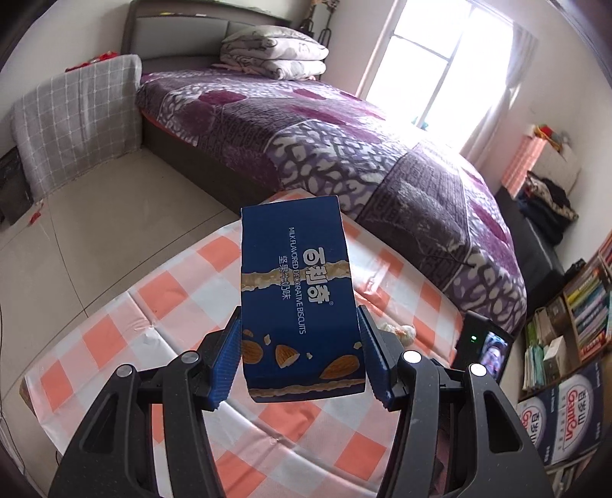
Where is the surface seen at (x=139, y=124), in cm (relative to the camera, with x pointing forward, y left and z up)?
(81.4, 79.0, 62.7)

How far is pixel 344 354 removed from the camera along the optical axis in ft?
0.316

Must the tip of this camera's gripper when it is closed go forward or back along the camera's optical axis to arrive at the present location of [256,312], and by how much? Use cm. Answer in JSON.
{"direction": "back", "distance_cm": 2.5}

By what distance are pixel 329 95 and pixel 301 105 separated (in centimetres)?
64.7

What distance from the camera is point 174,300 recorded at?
27.9 centimetres

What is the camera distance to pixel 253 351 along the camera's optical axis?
99mm

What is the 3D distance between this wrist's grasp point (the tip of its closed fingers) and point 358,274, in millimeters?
282

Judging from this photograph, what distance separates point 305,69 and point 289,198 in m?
1.430

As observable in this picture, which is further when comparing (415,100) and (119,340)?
(415,100)

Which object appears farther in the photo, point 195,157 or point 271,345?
point 195,157

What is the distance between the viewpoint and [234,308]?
301 millimetres

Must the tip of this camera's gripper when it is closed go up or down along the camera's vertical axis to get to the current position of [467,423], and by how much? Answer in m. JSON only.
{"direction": "down", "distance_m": 0.018}

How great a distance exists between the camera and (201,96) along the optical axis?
0.652 m

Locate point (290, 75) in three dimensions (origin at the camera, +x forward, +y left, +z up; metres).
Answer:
(1.231, 0.070, 1.178)

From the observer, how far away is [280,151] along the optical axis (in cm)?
54.4

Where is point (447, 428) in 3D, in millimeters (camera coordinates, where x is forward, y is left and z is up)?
(134, -129, -155)

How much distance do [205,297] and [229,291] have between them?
0.035m

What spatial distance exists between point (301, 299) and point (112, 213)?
0.883 m

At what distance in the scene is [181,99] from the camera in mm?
643

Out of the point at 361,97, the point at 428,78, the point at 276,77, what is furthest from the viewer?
the point at 361,97

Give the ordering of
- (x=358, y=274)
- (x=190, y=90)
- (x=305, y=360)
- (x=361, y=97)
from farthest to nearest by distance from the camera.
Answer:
(x=361, y=97), (x=190, y=90), (x=358, y=274), (x=305, y=360)

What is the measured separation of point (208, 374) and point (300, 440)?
22.7cm

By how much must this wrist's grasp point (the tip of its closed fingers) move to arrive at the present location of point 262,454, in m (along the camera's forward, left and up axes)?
(0.058, 0.043, -0.189)

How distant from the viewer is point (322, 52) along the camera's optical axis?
1323 millimetres

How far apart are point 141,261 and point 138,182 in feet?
1.395

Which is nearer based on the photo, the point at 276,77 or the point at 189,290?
the point at 189,290

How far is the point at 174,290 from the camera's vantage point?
287 mm
